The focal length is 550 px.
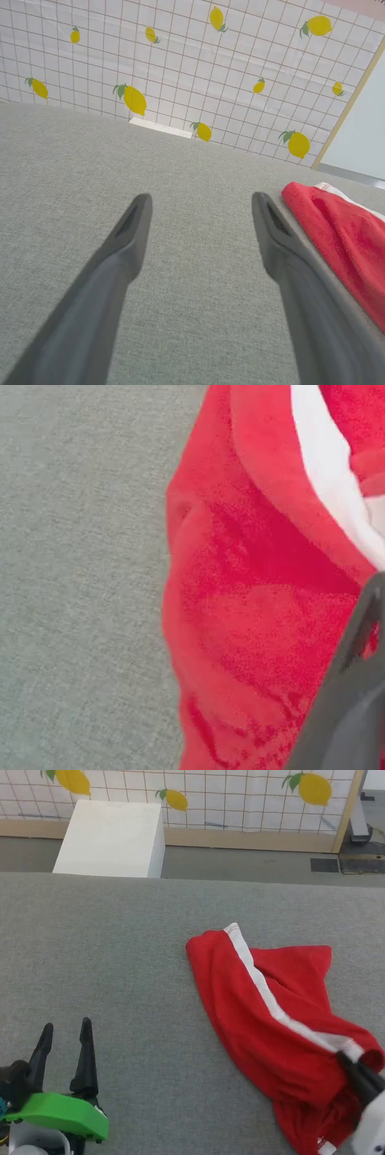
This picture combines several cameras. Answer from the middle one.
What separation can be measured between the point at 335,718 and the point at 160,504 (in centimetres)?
20.7

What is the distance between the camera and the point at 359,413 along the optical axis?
0.19 metres

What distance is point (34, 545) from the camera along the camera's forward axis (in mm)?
302

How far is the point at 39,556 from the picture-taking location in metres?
0.30

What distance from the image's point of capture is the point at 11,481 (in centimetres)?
34.3

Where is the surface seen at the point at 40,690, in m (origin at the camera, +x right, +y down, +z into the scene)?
(-0.057, 0.045, 0.257)

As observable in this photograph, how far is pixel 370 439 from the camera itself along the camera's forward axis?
0.18 metres

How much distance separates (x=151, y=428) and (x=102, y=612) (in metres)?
0.10

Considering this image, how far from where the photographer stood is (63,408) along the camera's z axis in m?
0.36

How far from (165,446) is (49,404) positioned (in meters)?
0.11

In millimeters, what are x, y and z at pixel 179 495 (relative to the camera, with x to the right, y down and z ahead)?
(-4, -32, 225)

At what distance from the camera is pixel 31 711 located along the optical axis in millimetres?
254

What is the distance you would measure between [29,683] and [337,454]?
0.16 m

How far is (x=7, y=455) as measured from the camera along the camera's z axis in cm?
36.0

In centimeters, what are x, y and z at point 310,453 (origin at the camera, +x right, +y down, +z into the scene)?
(3.5, -3.8, 16.9)

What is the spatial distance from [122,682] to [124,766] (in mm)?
31

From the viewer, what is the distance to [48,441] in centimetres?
34.5
